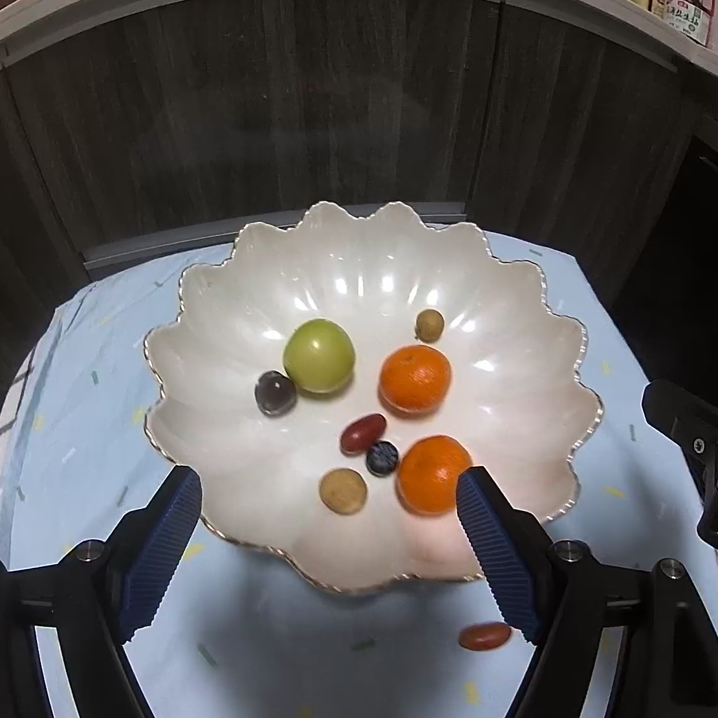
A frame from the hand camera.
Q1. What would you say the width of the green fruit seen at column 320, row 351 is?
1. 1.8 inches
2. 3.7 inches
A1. 1

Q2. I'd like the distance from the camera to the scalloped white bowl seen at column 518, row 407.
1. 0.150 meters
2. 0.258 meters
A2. 2

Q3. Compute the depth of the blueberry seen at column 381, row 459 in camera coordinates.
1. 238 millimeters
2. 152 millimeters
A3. 1

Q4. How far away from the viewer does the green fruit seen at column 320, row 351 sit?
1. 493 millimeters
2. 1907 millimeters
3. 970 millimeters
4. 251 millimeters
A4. 4

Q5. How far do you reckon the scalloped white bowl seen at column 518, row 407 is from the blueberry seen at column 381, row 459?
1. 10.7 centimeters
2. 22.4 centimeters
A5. 1

